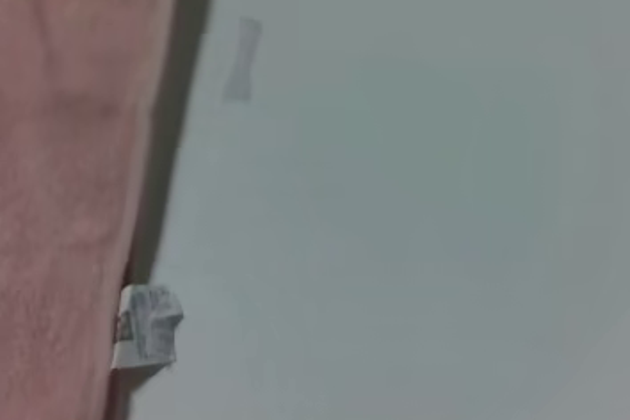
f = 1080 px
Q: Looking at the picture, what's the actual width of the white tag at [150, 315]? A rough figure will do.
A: Around 2 cm.
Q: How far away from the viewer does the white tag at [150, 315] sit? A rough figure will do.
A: Around 39 cm.
